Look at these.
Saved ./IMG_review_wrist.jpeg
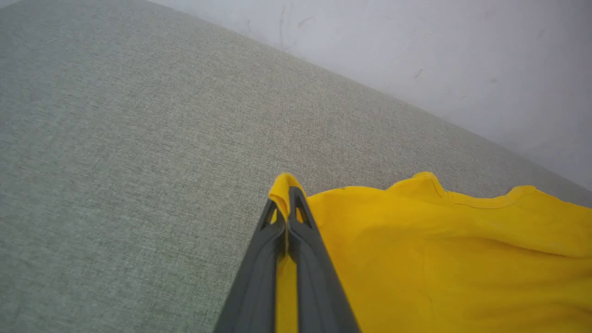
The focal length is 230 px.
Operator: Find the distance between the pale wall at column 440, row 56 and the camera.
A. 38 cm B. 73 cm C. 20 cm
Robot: A
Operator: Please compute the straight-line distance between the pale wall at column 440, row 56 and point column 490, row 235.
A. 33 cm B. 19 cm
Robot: A
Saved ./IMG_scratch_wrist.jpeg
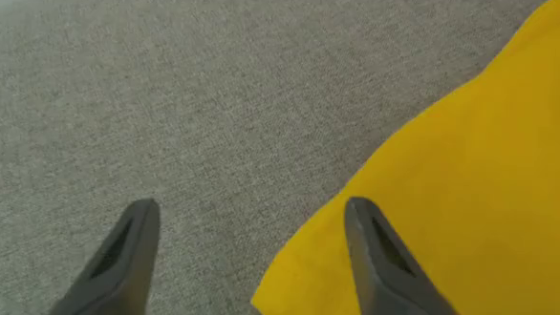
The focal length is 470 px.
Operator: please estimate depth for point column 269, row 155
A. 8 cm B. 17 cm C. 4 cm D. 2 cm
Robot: B
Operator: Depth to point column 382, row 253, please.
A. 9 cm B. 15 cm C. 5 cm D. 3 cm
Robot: A
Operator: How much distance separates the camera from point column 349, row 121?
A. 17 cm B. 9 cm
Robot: A
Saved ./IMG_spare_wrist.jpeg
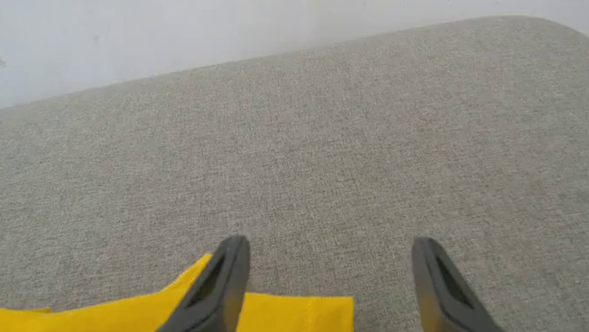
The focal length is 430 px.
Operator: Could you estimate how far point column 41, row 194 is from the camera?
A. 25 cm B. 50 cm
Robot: A
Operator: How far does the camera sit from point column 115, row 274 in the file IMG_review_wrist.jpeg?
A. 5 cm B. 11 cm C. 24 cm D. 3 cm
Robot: B
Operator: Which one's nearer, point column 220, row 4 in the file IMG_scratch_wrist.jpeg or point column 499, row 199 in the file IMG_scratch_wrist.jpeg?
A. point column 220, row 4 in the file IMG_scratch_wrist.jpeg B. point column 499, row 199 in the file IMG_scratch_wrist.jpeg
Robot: B
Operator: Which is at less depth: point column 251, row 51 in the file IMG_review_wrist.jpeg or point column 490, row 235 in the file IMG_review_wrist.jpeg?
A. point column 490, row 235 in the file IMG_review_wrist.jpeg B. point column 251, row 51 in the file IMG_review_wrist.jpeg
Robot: A
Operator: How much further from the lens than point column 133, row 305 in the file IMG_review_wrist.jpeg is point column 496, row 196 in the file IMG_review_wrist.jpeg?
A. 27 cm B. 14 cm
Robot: B
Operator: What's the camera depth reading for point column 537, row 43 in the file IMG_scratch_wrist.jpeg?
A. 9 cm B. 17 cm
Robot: B
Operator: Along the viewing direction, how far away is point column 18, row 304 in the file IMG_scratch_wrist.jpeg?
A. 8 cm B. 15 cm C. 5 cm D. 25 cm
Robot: B
